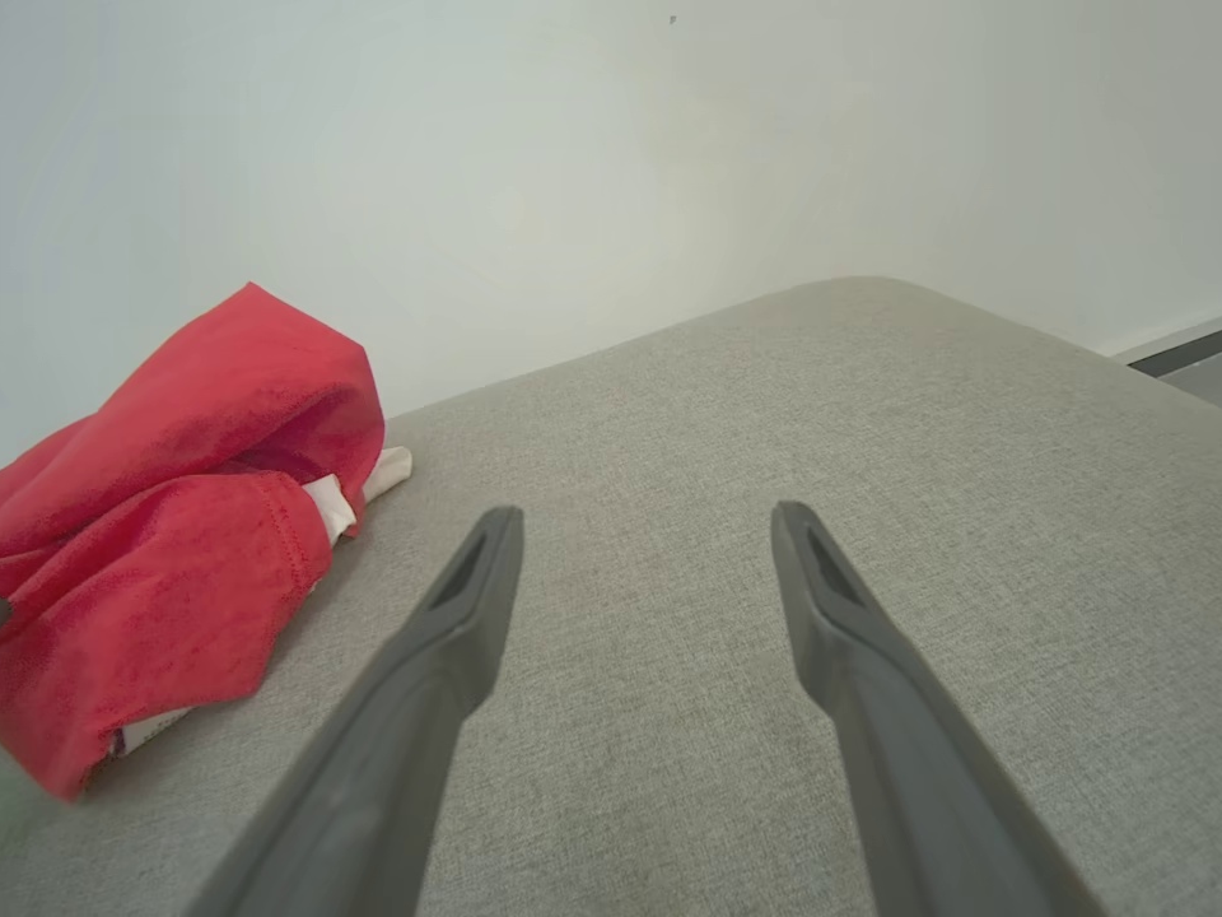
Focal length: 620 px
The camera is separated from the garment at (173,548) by 22.4 cm.
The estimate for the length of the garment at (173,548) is 20.3 cm.
